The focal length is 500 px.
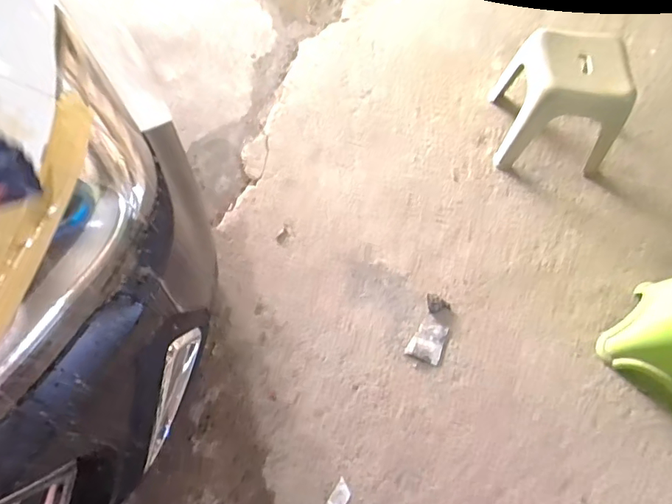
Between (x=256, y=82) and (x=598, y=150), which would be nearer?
(x=598, y=150)

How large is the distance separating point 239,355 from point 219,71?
105.0 cm

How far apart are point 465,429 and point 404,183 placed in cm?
73.6

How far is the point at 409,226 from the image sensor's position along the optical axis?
4.848 ft

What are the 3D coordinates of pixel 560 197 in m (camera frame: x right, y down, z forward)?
(0.691, -0.169, 1.539)

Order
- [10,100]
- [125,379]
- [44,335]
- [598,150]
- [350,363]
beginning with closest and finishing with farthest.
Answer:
[10,100], [44,335], [125,379], [350,363], [598,150]

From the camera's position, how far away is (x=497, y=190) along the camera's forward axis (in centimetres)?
154.2

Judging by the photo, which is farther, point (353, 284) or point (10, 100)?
point (353, 284)

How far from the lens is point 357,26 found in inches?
74.05

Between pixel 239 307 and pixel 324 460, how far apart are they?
443 mm

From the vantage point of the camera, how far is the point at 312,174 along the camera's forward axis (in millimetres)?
1538

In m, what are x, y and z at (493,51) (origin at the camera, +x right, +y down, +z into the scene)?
(0.569, -0.728, 1.805)

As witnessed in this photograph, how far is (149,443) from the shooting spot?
793mm

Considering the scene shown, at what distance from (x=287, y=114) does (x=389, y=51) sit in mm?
472

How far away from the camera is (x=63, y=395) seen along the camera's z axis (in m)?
0.575

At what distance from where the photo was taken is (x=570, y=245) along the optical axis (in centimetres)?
146.7

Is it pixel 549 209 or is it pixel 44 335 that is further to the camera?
pixel 549 209

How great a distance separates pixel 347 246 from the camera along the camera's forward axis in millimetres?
1431

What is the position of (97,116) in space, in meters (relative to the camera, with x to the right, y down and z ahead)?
(-0.292, -0.165, 0.601)

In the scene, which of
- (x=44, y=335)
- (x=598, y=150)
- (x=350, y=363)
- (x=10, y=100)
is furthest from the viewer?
(x=598, y=150)

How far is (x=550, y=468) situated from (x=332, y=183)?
954 mm

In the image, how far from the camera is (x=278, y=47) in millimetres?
1849

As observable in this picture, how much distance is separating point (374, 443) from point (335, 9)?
5.276ft
